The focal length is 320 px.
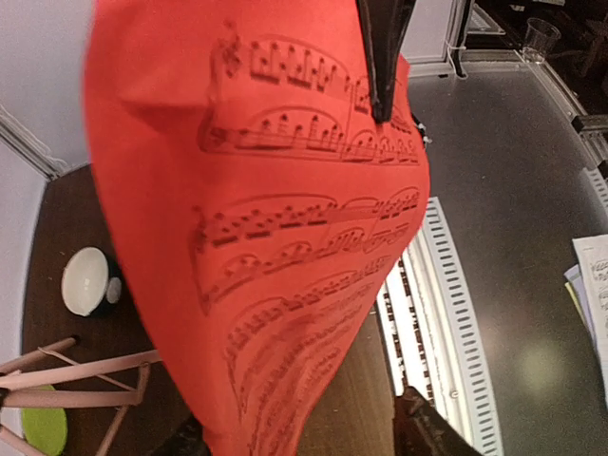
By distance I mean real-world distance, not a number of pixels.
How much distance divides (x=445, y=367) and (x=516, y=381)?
0.11 m

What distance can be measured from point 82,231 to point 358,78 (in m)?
0.64

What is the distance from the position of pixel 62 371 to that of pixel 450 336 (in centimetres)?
43.8

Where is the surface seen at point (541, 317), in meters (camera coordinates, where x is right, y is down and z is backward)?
(0.324, 0.114, -0.365)

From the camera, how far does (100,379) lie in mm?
407

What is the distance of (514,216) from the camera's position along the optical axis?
0.43 meters

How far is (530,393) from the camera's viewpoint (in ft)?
1.07

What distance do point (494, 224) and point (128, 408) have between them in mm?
624

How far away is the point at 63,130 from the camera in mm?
566

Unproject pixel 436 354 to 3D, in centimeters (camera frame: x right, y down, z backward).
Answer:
(16.0, 15.1, -37.3)

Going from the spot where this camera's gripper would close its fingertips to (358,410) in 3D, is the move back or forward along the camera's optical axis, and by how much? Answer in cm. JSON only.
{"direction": "forward", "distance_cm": 26.8}

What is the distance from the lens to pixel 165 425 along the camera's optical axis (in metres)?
0.37

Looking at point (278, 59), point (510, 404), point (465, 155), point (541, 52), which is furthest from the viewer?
point (541, 52)

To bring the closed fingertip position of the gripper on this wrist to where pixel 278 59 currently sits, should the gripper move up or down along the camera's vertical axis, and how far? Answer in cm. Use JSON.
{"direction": "up", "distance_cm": 9.7}

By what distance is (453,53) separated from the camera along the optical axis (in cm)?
54.7

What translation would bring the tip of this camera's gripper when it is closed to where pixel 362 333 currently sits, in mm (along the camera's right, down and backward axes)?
(64, 72, -306)

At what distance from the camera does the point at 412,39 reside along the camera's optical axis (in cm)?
53.5

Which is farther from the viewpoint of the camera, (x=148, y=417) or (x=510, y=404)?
(x=148, y=417)

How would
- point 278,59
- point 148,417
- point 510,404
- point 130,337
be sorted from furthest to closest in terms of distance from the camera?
point 130,337 → point 148,417 → point 510,404 → point 278,59

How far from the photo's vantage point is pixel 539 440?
0.980 ft

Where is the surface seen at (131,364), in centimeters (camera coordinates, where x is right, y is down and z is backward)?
(-18.0, 12.6, -26.8)

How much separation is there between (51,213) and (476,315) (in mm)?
852

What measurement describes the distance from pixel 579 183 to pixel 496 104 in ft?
0.72

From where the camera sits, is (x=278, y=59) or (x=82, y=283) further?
(x=82, y=283)

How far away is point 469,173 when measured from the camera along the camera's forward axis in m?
0.47

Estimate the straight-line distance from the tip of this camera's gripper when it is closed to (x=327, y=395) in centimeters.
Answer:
31.8

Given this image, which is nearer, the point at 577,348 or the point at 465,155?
the point at 577,348
